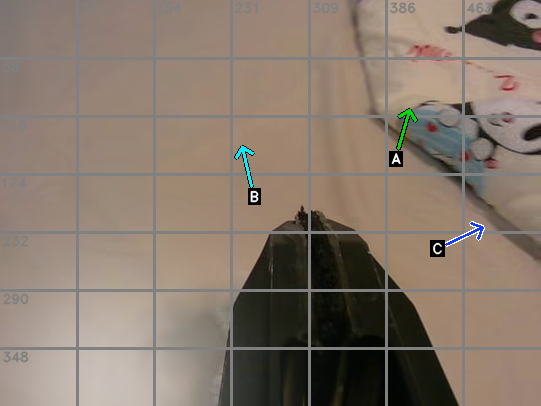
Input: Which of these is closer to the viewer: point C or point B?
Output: Point C is closer to the camera.
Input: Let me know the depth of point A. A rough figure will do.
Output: Estimated at 418 mm.
